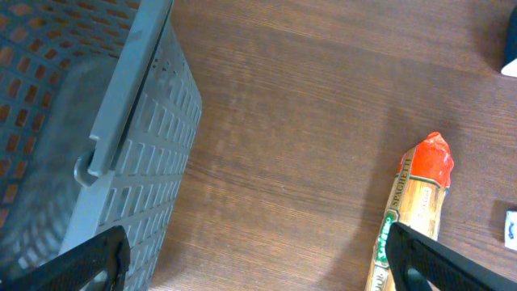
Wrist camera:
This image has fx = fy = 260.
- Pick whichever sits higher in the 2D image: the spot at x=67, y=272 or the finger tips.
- The finger tips
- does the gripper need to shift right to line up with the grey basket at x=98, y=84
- Nope
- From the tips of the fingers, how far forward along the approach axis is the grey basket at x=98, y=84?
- ~352 mm
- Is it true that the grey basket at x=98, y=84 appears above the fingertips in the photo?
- Yep
